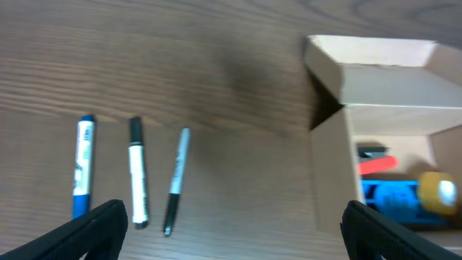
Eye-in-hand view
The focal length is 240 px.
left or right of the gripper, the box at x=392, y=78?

Right

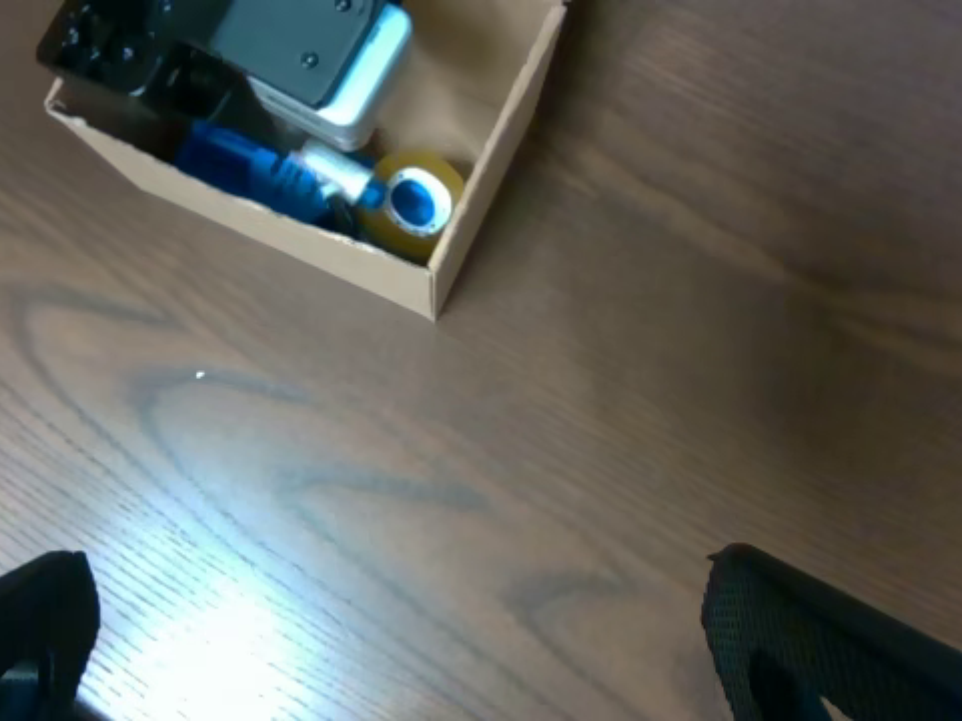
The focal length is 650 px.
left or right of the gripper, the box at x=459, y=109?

Right

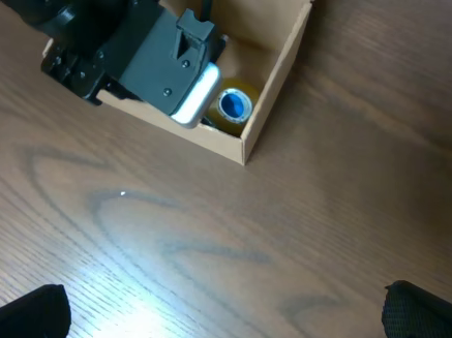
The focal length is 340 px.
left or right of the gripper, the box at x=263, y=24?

Right

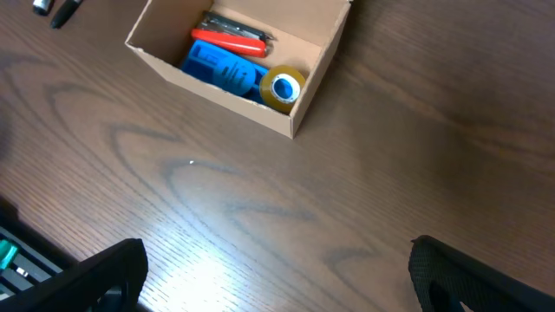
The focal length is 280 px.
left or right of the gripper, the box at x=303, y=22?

Right

